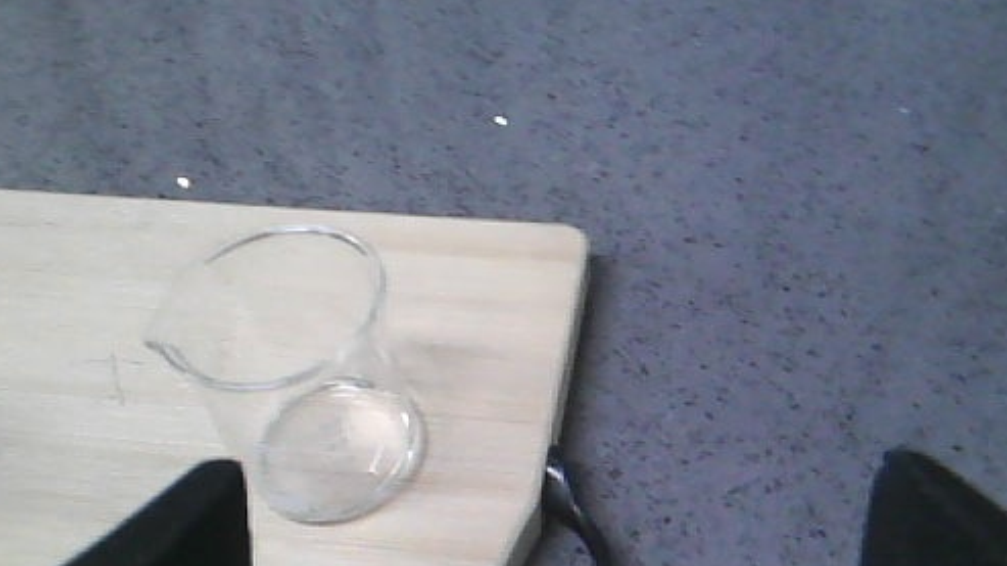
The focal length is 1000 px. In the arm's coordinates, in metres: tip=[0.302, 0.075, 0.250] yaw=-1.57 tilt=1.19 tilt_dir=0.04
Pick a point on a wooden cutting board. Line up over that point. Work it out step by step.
Wooden cutting board: pixel (54, 423)
Spot straight below the gripper: below the picture
Offset right in the picture ≈ -0.151 m
Offset up in the picture ≈ 0.111 m
Picture right, in the arm's axes = (cos(yaw), sin(yaw)) = (cos(-1.57), sin(-1.57)) = (0.001, -1.000)
Picture up, in the arm's axes = (-sin(yaw), cos(yaw)) = (1.000, 0.001)
Move = offset right · picture right + offset up · picture up = -0.151 · (0.001, -1.000) + 0.111 · (1.000, 0.001) = (0.111, 0.151) m
Goal = tip + move = (0.302, 0.075) + (0.111, 0.151) = (0.413, 0.226) m
Length of the move = √(0.111² + 0.151²) = 0.187 m
Lined up already (within 0.02 m)? 0.187 ≥ 0.02, so no
